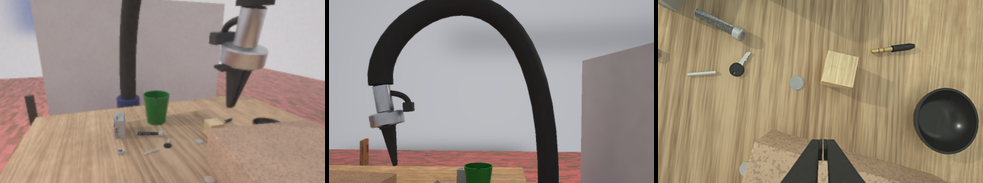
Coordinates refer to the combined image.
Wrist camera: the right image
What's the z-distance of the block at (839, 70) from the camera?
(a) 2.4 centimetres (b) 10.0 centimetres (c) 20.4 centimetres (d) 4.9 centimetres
c
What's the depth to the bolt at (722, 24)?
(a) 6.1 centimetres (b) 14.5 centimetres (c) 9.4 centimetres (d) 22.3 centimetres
d
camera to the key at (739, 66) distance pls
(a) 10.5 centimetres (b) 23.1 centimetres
b
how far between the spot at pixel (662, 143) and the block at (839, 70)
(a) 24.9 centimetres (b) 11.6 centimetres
a
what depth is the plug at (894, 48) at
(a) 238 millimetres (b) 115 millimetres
a
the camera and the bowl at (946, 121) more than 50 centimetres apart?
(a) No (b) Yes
a
